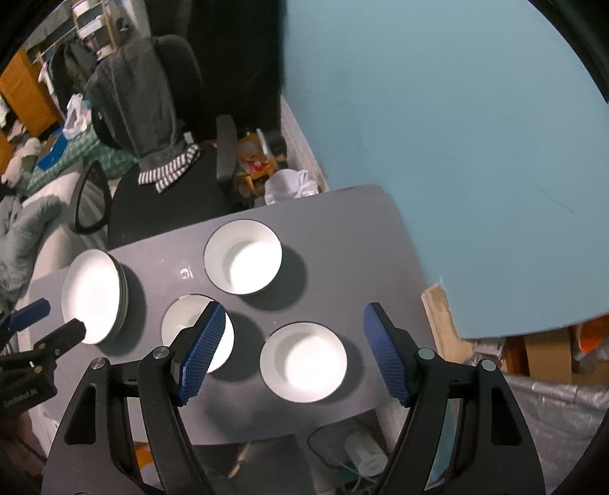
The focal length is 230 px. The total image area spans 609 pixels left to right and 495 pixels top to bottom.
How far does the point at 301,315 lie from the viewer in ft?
1.04

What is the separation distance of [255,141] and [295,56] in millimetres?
355

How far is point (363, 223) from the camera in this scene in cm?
37.6

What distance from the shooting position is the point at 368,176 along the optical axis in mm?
447

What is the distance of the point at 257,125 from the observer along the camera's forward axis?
102.3 cm

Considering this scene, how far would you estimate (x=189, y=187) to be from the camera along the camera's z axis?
64.2 cm

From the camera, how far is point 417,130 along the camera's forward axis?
0.874 feet

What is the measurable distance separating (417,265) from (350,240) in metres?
0.12

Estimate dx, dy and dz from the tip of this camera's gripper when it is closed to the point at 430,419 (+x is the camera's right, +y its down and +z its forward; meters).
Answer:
(0.036, 0.011, -0.085)

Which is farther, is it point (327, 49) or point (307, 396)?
point (327, 49)

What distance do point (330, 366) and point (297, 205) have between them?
0.25 metres

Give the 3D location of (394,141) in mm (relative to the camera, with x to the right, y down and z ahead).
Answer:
(160, -173, 328)

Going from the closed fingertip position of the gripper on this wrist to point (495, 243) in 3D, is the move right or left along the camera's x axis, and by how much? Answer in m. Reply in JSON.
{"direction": "right", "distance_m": 0.223}

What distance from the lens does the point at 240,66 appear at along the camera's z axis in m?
0.69

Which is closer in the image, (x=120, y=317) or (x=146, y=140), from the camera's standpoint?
(x=120, y=317)

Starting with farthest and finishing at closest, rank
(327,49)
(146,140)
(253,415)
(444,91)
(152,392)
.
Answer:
1. (146,140)
2. (327,49)
3. (253,415)
4. (444,91)
5. (152,392)

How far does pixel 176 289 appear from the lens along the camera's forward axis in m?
0.33

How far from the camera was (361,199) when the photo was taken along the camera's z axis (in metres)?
0.39

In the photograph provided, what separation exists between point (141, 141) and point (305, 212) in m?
0.66

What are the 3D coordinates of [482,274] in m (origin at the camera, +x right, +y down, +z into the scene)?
(0.229, 0.032, 0.221)

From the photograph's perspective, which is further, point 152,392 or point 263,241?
point 263,241

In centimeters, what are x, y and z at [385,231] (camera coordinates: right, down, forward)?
(15.0, -2.8, 37.3)

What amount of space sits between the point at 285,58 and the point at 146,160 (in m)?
0.62

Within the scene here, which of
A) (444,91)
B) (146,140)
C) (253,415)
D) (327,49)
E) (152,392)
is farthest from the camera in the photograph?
(146,140)

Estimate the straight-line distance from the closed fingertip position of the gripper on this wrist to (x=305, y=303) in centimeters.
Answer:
20.0

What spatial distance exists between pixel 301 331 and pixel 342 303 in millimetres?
78

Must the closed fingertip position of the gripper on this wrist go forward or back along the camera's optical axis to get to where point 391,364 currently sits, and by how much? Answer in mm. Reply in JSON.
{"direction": "back", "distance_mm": 52}
